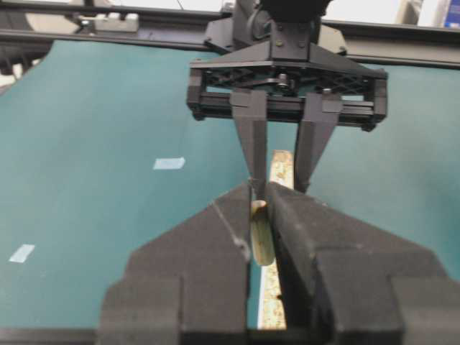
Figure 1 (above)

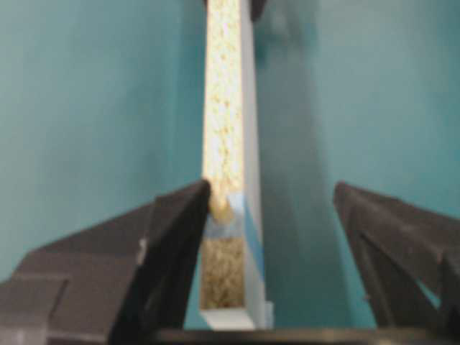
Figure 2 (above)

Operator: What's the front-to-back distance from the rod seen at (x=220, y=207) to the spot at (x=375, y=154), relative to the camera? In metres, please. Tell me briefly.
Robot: It's 0.048 meters deeper.
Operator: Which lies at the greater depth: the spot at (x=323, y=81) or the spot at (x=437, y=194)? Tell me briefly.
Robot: The spot at (x=323, y=81).
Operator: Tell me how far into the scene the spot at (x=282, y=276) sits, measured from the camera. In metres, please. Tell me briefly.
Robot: Approximately 0.180 meters.
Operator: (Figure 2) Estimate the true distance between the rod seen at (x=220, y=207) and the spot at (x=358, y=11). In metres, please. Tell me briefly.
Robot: About 0.145 meters, straight-line.
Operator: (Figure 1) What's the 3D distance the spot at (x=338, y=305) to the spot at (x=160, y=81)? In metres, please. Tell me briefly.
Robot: 0.596 meters or so.
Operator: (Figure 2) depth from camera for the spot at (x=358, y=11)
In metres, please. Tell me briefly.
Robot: Close to 0.237 meters.
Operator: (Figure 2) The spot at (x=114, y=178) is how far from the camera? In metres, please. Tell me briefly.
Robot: It's 0.201 meters away.
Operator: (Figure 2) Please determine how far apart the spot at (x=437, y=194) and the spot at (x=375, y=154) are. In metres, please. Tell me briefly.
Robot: Best guess: 0.029 meters.
